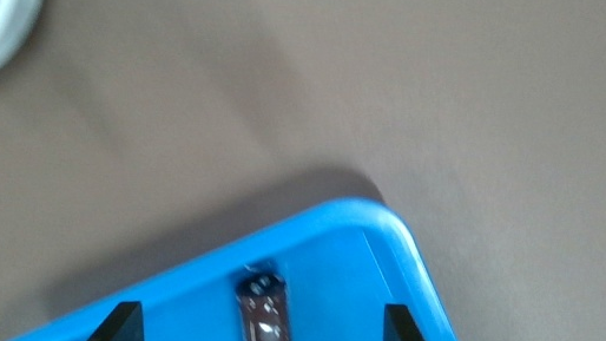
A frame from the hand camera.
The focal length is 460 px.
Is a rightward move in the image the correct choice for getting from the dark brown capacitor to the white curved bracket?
no
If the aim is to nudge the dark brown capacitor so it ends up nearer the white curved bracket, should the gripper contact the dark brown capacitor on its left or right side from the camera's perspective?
right
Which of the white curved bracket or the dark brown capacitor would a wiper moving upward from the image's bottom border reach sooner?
the dark brown capacitor
